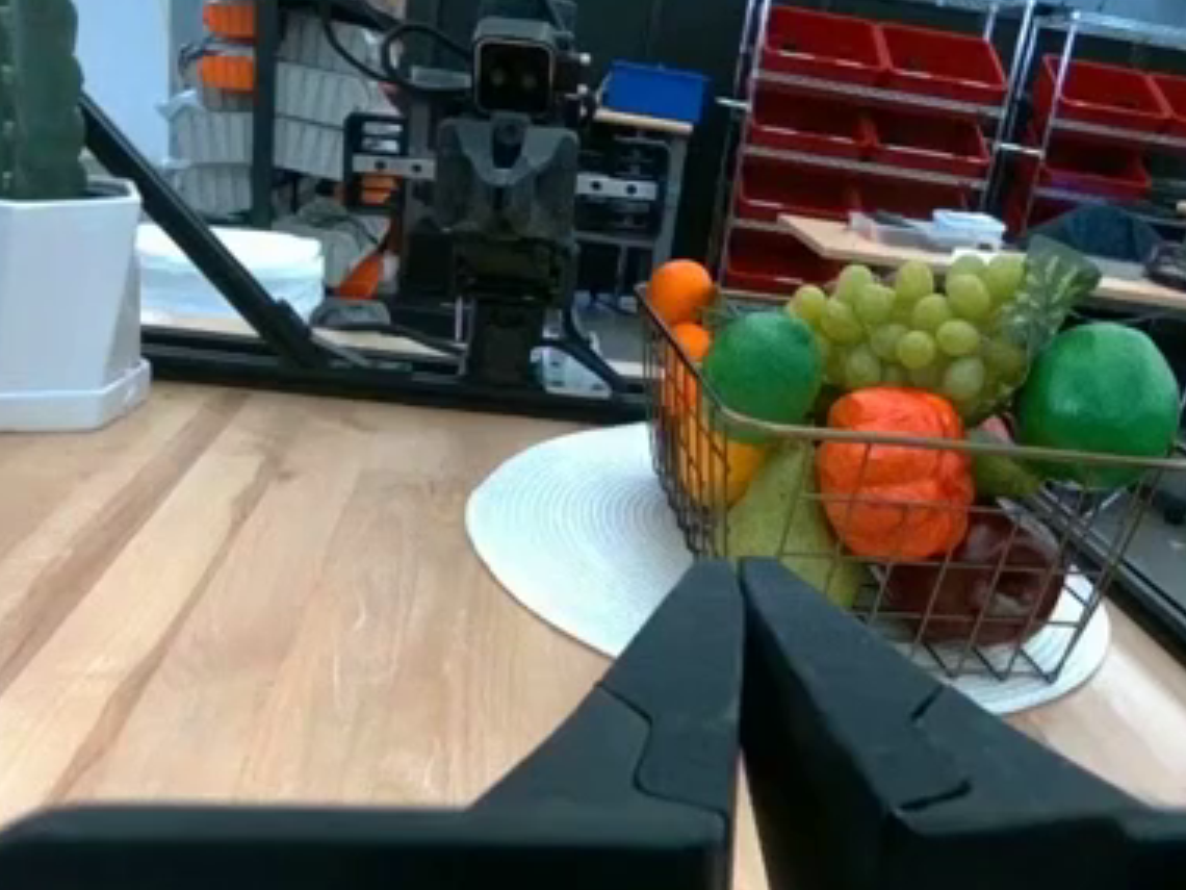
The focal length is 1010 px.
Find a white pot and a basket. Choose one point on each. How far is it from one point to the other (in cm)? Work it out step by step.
White pot: pixel (20, 295), depth ≈ 56.3 cm
Basket: pixel (984, 607), depth ≈ 46.1 cm
Offset across the image ≈ 52.9 cm
Depth offset = 56.3 − 46.1 = 10.2 cm
Straight-line distance = √(offset across the image² + depth offset²) = √(52.9² + 10.2²) = 53.9 cm
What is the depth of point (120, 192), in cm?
63.5
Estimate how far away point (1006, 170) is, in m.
4.60
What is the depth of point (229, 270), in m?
0.70
